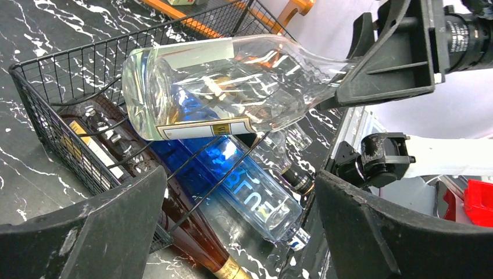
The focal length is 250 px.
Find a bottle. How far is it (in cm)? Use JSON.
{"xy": [256, 79], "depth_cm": 20.4}
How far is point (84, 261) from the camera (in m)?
0.073
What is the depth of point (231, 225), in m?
0.388
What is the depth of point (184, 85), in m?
0.201
